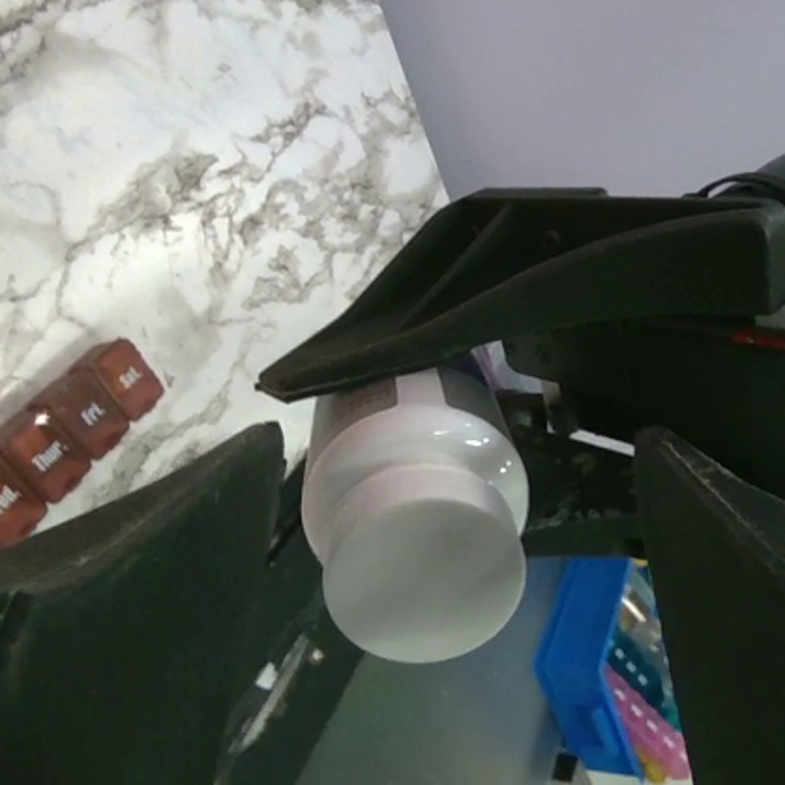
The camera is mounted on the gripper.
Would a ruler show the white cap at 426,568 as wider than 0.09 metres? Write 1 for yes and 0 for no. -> 0
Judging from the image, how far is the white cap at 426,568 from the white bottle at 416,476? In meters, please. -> 0.018
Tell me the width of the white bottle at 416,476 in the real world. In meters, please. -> 0.048
